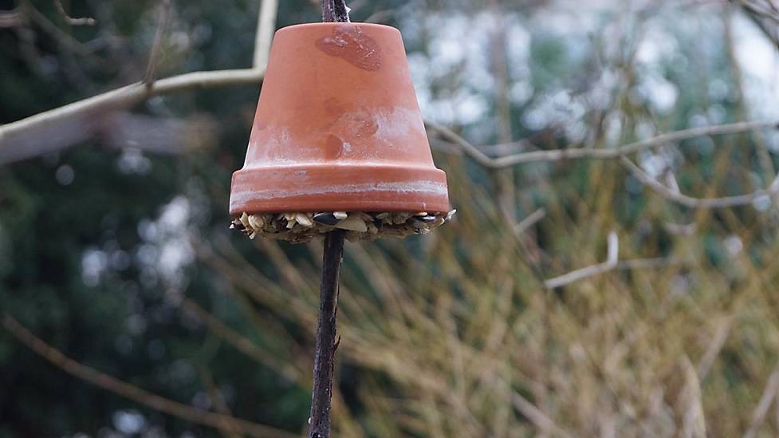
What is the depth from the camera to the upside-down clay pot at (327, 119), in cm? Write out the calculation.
Edge pixels: (232, 177), (447, 178)
Real size across the line of sight ≈ 10.7 cm
Apparent size = √((447 - 232)² + (178 - 177)²) = 215 px
Focal length ≈ 6000 px
Distance = focal length · real size / apparent size = 6000 · 10.7 / 215 = 298.6 cm
